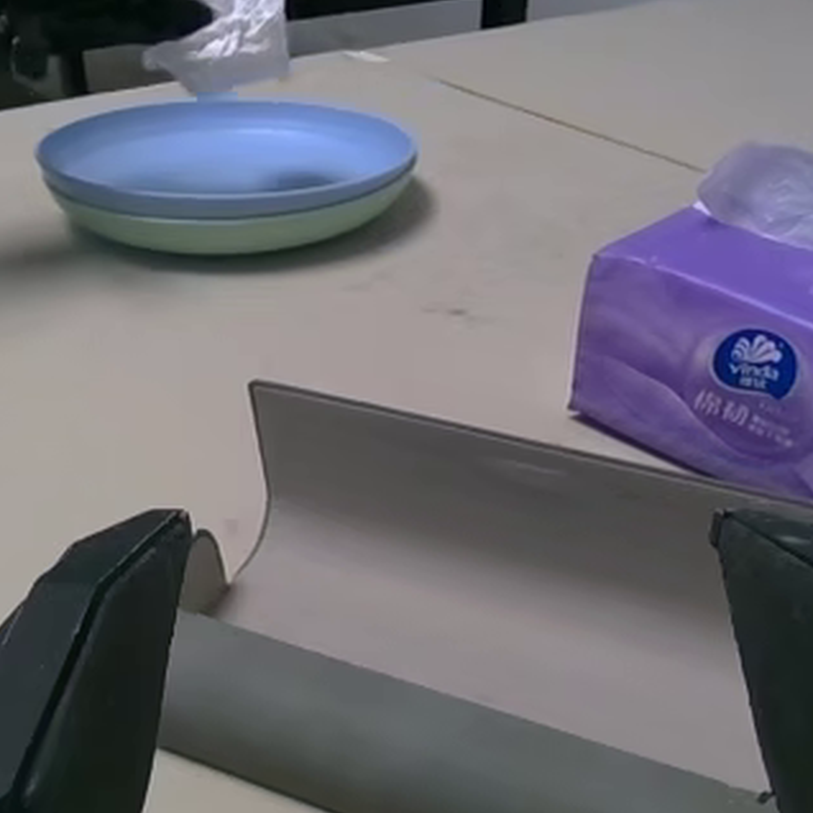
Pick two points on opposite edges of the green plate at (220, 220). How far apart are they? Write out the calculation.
True size ~ 14.2 cm
Endpoints: (84, 227), (381, 212)
Size in pixels = sqrt((381 - 84)**2 + (227 - 212)**2) = 297 px
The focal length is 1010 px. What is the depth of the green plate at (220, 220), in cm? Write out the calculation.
Distance from the camera = focal length * true size / size in pixels = 1010 * 14.2 / 297 = 48.3 cm
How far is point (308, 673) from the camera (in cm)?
22.2
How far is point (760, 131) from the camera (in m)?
0.66
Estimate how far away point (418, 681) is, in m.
0.26
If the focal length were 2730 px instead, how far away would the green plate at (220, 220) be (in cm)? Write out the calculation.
Distance from the camera = focal length * true size / size in pixels = 2730 * 14.2 / 297 = 130.5 cm
